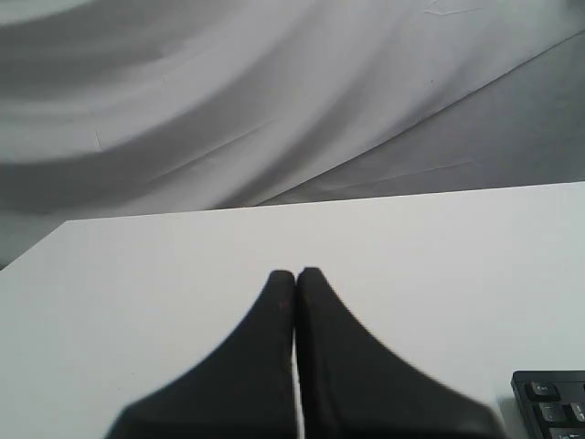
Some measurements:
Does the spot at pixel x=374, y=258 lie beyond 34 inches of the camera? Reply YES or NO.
NO
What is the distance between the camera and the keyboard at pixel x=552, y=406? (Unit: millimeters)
Its depth is about 274 millimeters.
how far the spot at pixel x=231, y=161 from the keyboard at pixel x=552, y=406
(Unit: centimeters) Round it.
roughly 97 centimeters
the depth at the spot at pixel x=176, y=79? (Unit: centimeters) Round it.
Estimated at 108 centimeters.
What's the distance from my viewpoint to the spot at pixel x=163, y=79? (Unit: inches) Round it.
About 42 inches from the camera.
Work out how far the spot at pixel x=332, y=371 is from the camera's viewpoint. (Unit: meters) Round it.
I'd estimate 0.07 meters.
